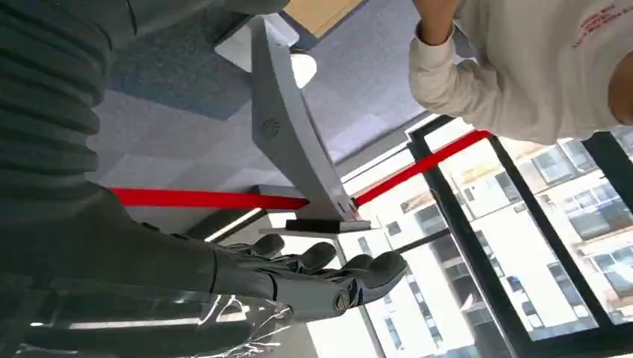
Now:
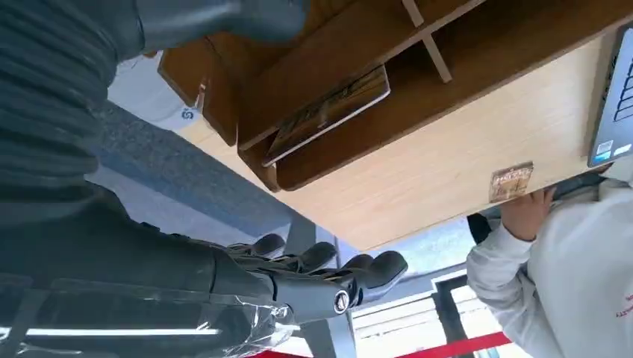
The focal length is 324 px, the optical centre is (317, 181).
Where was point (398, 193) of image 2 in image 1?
out of view
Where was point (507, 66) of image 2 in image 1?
out of view
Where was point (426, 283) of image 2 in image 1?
[400, 136]
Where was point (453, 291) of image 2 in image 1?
[426, 138]
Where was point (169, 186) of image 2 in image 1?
[111, 79]
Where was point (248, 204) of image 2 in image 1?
[204, 83]
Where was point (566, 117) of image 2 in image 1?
out of view
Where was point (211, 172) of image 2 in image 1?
[150, 51]
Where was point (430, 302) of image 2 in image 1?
[407, 153]
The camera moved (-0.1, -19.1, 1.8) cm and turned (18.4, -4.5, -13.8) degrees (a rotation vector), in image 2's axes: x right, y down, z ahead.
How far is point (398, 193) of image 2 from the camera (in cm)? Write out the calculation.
In image 1: out of view, so can't triangulate
Depth ~ 46.2 cm
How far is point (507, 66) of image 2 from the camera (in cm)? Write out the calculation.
In image 1: out of view, so can't triangulate
Depth ~ 12.9 cm
